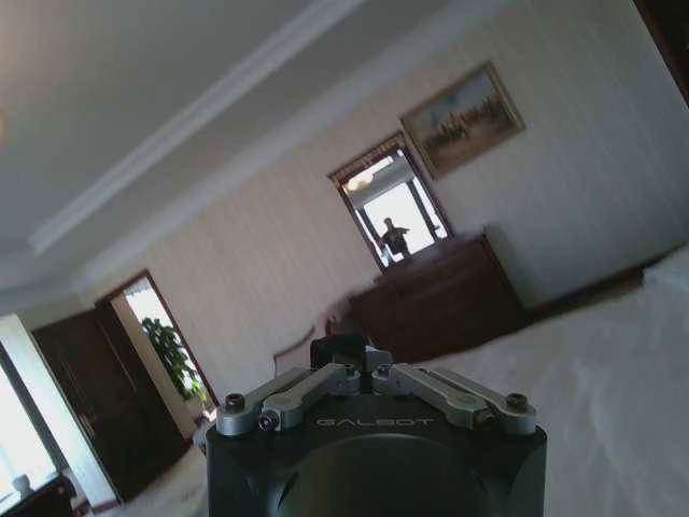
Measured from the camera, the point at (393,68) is 3.41 meters away.
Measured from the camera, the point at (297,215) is 3.89 meters away.
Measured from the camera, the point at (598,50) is 2.97 meters away.
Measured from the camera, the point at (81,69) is 2.02 meters away.
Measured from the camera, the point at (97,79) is 2.15 meters away.
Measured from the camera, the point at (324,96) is 3.53 meters away.
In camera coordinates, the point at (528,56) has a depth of 3.10 meters.
